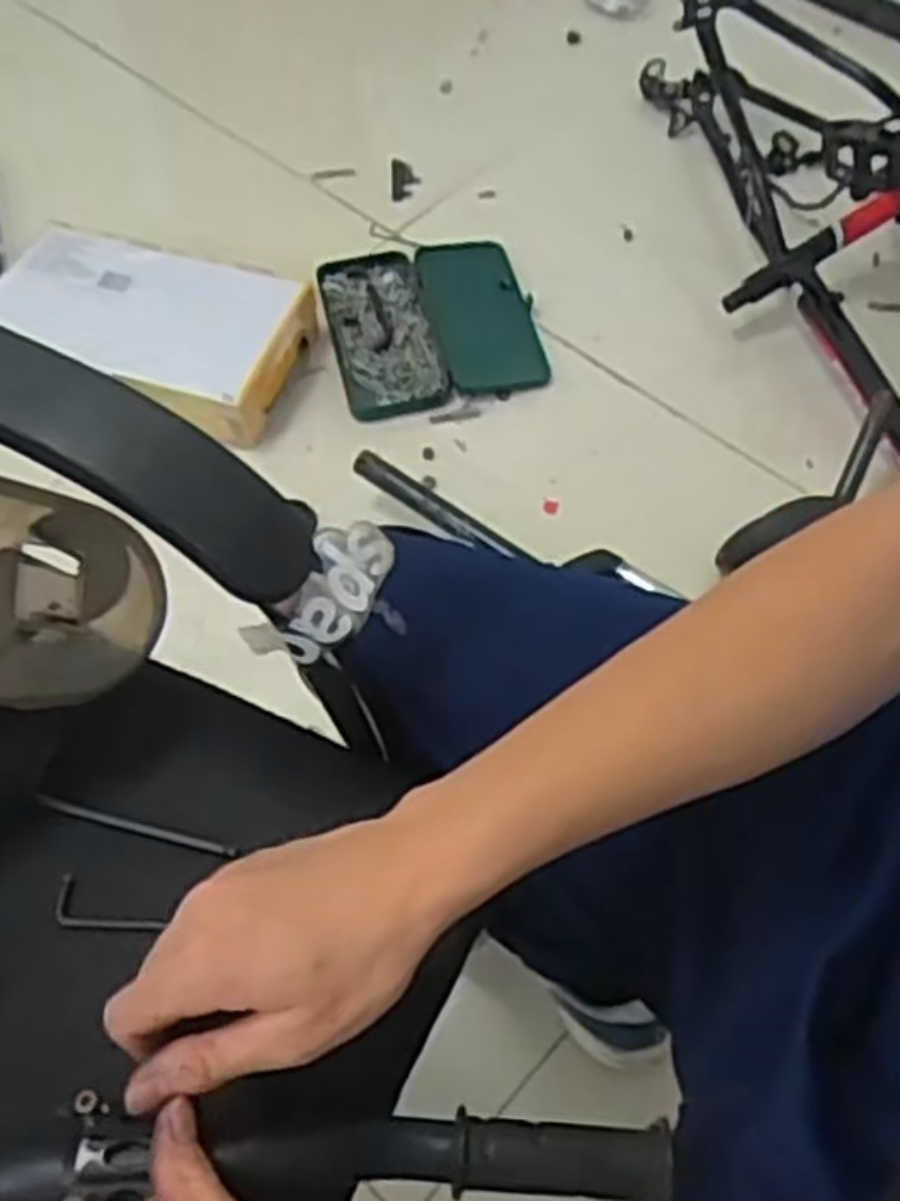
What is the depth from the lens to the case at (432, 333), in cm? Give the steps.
Edge pixels: (332, 348), (532, 307)
Actual size parallel to the image plane ≈ 24.4 cm
Size in pixels = √((532 - 332)² + (348 - 307)²) = 204 px
Focal length ≈ 1110 px
Distance = focal length · actual size / size in pixels = 1110 · 24.4 / 204 = 132.8 cm
